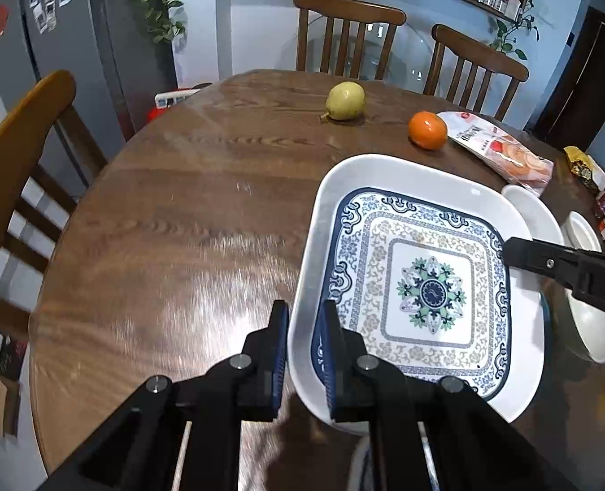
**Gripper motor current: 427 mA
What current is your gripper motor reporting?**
427 mA

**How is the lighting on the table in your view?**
Fairly bright, with a glare on the tabletop.

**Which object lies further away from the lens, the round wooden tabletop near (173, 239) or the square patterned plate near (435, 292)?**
The round wooden tabletop.

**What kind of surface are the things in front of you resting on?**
They are resting on a brown wooden table with a rounded edge.

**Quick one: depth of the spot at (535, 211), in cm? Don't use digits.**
Twenty-seven centimetres.

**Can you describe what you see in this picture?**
Black gripper jaws reach over a wooden dining table holding a white square dish with a blue floral pattern, a yellow-green fruit, an orange fruit, a packet and some white dishes, with wooden chairs around it.

